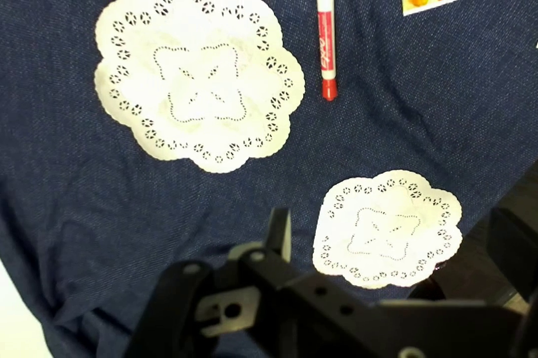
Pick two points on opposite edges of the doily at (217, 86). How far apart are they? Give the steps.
Real size ≈ 25.8 cm
Endpoints: (95, 86), (304, 86)
Apparent size = 304 - 95 = 209 px
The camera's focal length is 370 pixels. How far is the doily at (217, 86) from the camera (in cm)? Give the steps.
Distance = focal length × real size / apparent size = 370 × 25.8 / 209 = 45.7 cm
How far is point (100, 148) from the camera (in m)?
0.503
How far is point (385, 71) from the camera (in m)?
0.433
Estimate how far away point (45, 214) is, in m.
0.574
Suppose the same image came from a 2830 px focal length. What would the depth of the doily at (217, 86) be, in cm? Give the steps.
Distance = focal length × real size / apparent size = 2830 × 25.8 / 209 = 349.3 cm
